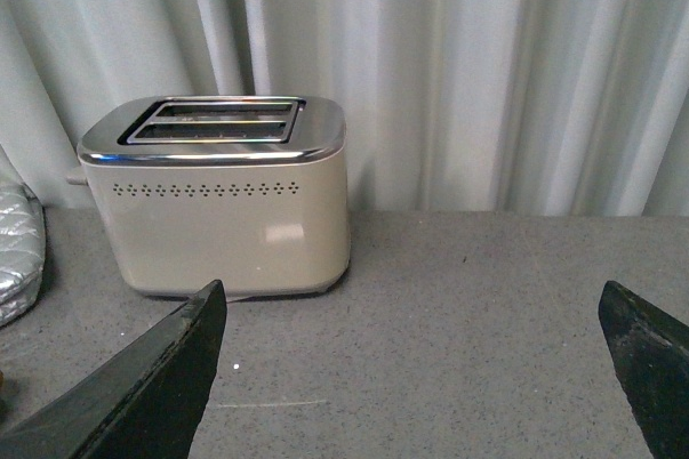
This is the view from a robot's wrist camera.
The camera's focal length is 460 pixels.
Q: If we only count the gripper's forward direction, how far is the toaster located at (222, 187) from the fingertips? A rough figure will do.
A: 28 cm in the pointing direction.
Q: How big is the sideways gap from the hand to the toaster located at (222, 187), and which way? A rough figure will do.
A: It's 14 cm to the left.
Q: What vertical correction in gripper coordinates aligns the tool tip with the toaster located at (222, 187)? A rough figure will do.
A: Move the gripper 13 cm down.
